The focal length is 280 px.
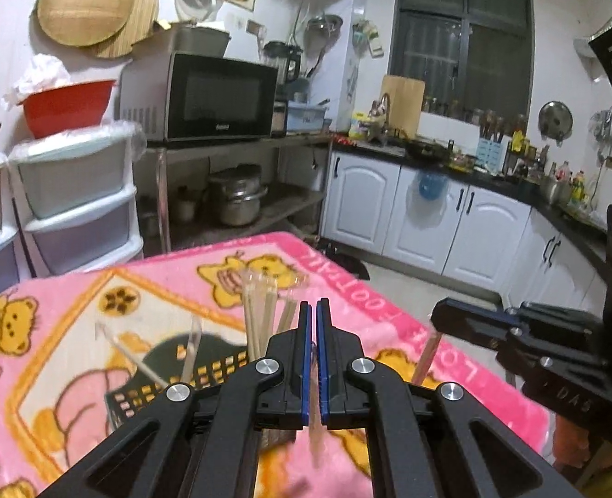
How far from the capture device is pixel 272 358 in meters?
0.08

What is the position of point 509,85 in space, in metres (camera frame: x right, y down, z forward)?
(1.544, -1.229, 1.459)

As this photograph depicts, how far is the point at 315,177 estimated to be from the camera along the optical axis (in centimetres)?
174.6

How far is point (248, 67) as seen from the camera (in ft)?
2.46

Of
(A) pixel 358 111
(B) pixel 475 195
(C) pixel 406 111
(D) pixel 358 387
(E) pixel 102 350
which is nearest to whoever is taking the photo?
(D) pixel 358 387

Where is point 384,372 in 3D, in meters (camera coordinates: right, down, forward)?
(0.022, 0.035, 0.073)

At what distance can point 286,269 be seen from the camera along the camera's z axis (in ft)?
2.08

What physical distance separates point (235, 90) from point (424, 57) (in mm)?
1844

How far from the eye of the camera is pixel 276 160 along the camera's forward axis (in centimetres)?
180.8

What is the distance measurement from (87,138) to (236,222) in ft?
2.29

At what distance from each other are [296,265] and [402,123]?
1634 mm

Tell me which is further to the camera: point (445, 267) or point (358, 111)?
point (358, 111)

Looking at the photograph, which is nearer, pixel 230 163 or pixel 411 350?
pixel 411 350

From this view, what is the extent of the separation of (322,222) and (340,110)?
0.82 m

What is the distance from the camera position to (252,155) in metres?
1.59

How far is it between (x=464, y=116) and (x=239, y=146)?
5.612 ft

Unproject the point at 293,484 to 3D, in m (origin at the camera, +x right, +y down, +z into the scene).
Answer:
(-0.015, 0.259, 0.232)

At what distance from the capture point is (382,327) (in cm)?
47.0

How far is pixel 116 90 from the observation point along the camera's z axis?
0.72 meters

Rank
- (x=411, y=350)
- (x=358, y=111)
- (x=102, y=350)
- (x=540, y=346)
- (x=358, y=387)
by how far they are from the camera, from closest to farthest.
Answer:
(x=358, y=387) < (x=540, y=346) < (x=102, y=350) < (x=411, y=350) < (x=358, y=111)

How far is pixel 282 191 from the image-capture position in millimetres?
1657

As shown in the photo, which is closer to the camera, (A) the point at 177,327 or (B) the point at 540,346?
(B) the point at 540,346

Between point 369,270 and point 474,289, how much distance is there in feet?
2.31
